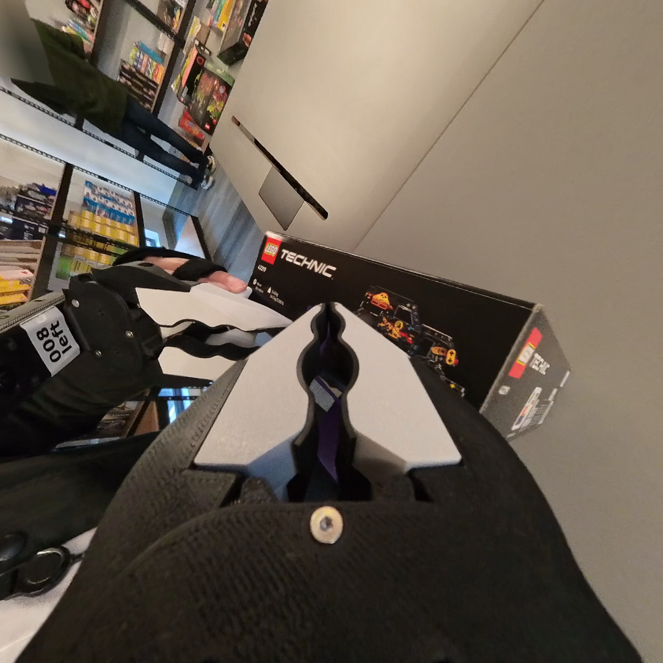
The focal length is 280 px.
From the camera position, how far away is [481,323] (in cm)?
10.3

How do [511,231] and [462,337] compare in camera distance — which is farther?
[511,231]

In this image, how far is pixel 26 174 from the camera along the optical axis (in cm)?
306.7

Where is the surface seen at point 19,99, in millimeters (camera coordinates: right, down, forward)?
(-3048, -2272, 2721)

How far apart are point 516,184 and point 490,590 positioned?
1.384 feet

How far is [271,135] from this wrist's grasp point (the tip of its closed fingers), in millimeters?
973

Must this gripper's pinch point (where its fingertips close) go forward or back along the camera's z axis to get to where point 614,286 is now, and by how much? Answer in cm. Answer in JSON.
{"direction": "forward", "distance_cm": 11.5}

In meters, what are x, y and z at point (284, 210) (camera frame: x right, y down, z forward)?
(-0.129, -0.334, 0.766)

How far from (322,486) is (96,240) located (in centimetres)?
256.4

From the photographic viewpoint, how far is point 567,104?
12.47 inches

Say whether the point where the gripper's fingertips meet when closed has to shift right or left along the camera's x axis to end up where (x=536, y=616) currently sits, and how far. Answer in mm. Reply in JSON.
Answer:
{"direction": "right", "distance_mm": 31}

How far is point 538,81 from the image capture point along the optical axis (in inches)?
13.40

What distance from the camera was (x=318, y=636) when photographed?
39mm

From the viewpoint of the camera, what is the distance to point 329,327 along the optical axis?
13.0 cm

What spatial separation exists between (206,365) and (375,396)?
5.84 inches

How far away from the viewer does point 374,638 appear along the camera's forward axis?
3.8 centimetres

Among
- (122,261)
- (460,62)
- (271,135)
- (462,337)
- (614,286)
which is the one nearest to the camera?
(462,337)

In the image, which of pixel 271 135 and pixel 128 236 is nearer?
pixel 271 135

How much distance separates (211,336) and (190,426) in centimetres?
16.3

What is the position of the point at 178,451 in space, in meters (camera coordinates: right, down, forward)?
(-0.037, 0.029, 0.067)

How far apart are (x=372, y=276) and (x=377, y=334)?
4.2 centimetres

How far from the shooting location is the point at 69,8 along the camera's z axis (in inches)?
95.33

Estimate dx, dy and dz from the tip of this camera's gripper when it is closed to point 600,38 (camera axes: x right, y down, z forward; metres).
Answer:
(0.297, -0.308, 0.152)

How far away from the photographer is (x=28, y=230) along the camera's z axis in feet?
6.091

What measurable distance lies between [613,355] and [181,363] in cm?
37.8

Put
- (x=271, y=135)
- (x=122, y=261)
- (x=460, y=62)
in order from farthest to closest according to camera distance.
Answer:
1. (x=271, y=135)
2. (x=460, y=62)
3. (x=122, y=261)

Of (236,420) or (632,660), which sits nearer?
(632,660)
